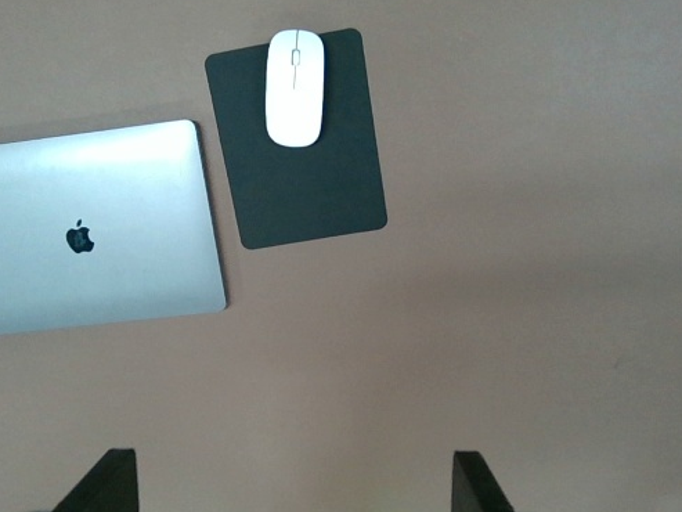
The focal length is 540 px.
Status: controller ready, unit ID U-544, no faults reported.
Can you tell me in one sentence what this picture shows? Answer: A closed silver laptop lies partly in view beside a white mouse on a dark mouse pad, all on a plain brownish surface, with two dark gripper fingers at the bottom edge.
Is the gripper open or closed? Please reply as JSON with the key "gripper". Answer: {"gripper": "open"}
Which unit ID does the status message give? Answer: The unit ID is U-544.
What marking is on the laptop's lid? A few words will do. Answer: A dark Apple logo
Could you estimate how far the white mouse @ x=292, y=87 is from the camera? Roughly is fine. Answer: ~54 centimeters.
